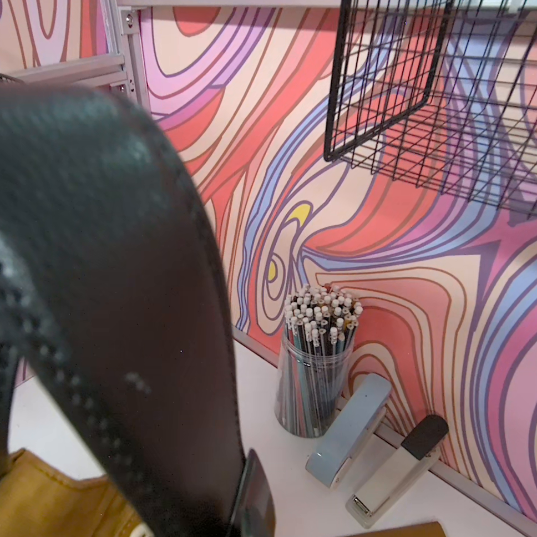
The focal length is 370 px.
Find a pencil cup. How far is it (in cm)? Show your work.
Position in the image: (312, 374)
Endpoints: (279, 386), (340, 391)
Span in pixels = sqrt((340 - 279)^2 + (391 - 386)^2) = 61 px
True span: about 7.6 cm
Distance from the camera = focal length * true span / span in pixels = 370 * 7.6 / 61 = 46.1 cm
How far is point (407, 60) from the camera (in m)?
0.33
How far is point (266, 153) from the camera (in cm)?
48.8
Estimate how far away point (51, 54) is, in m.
0.50
